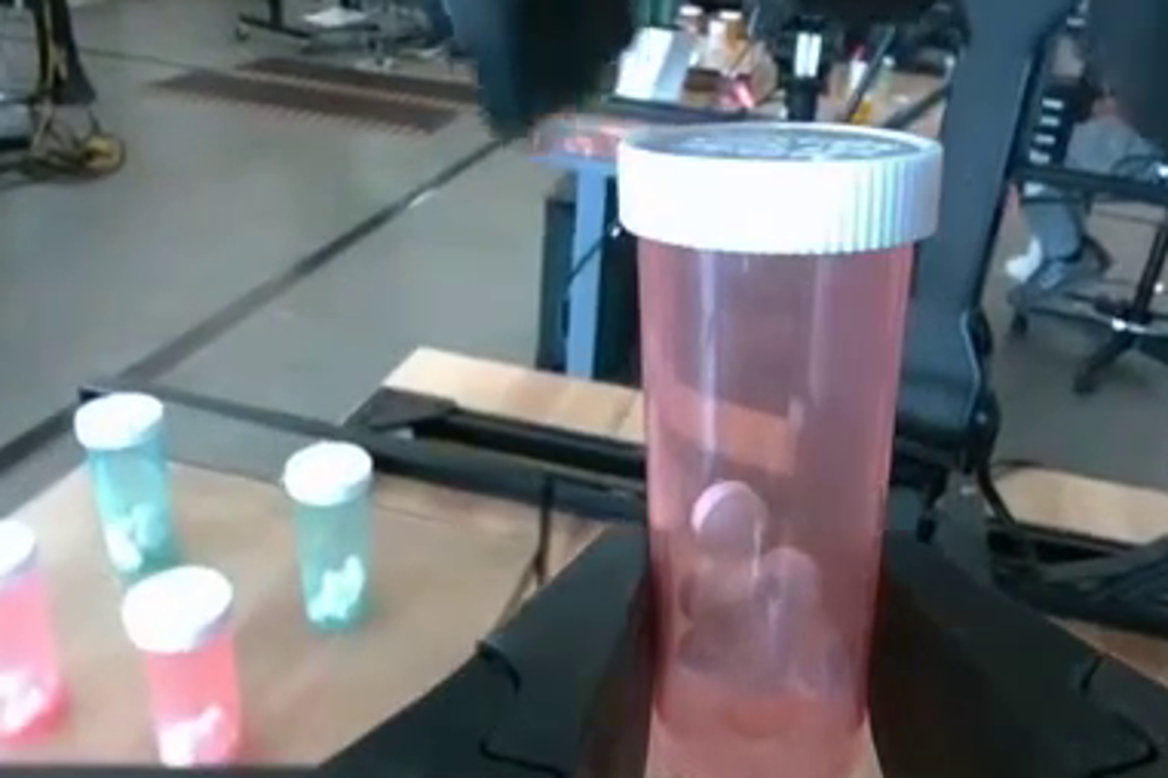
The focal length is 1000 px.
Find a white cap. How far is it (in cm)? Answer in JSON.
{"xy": [731, 185], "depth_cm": 7.9}
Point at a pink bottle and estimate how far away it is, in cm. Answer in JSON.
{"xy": [179, 598], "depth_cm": 26.2}
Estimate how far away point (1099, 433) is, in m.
2.513
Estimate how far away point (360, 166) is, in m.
3.949
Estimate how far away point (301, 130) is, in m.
4.262
